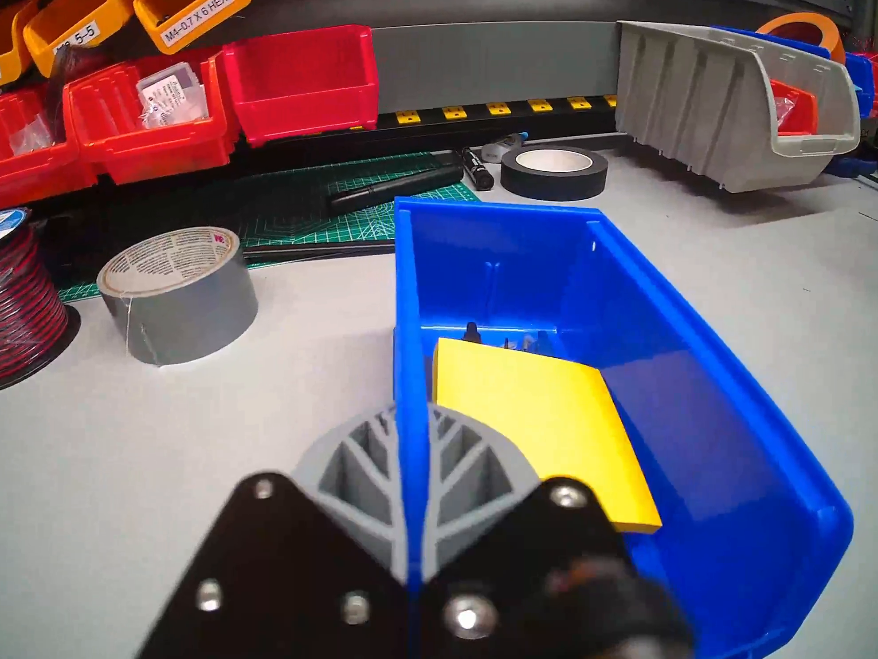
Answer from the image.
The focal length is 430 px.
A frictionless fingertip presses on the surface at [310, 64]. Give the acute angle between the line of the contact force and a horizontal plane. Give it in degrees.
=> Roughly 1 degree.
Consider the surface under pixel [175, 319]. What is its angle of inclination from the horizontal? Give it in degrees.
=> Roughly 89 degrees.
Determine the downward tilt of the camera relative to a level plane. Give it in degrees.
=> Roughly 40 degrees.
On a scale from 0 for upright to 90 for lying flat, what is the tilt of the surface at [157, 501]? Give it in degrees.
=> Roughly 90 degrees.
